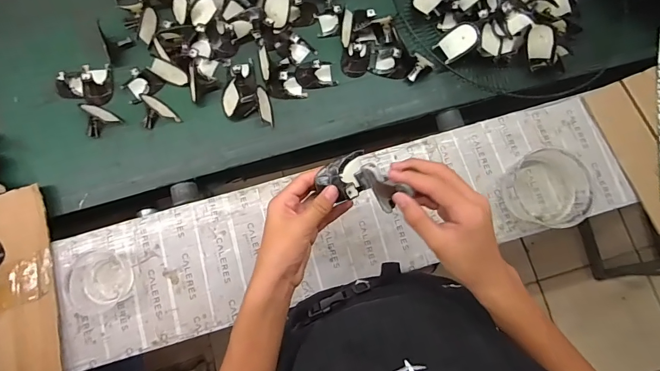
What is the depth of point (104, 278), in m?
0.553
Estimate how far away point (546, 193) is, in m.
0.554
